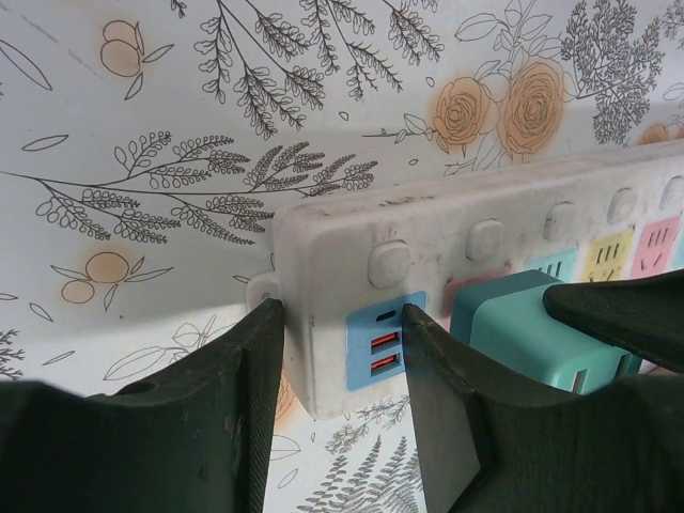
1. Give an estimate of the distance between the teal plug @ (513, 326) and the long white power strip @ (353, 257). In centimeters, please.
5.3 centimetres
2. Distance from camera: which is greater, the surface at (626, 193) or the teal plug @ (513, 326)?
The surface at (626, 193)
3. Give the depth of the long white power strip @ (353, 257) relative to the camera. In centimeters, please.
13.1 centimetres
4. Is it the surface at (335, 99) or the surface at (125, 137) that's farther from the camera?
The surface at (335, 99)
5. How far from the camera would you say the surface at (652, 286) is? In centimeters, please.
12.6 centimetres
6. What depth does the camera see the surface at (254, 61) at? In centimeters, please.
12.6 centimetres
